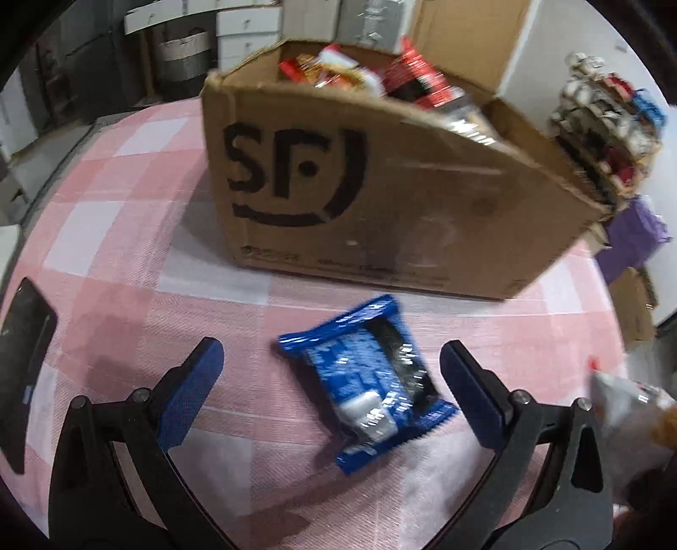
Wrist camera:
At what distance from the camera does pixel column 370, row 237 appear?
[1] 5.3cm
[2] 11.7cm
2
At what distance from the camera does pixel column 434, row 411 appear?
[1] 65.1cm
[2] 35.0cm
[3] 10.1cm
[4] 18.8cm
3
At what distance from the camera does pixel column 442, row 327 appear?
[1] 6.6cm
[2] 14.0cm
2
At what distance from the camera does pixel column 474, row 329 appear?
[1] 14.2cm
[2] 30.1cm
1
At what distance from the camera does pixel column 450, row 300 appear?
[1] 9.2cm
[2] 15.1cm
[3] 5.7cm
2
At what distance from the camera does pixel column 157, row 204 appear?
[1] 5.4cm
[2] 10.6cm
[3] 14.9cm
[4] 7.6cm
3
